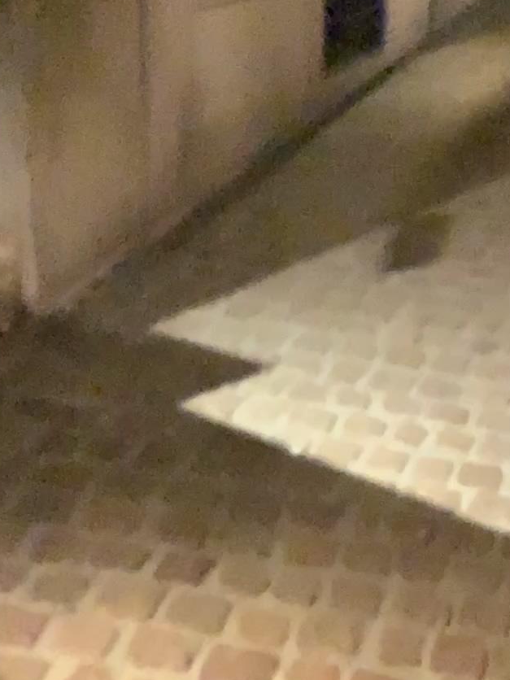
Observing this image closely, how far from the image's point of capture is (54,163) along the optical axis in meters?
3.07

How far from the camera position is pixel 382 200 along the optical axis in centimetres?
379

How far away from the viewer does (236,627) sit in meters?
1.98

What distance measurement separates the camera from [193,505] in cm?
229

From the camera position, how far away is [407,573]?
83.2 inches

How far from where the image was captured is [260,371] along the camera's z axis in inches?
110

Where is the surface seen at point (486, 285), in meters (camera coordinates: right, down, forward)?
(0.57, -0.13, 3.22)

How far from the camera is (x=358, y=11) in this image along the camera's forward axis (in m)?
4.93

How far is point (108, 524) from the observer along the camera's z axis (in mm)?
2234

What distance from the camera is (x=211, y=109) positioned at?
381cm

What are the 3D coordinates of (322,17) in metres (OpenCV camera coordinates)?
(0.23, -1.11, 4.64)

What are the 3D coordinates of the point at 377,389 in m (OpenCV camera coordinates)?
(0.25, 0.10, 2.70)
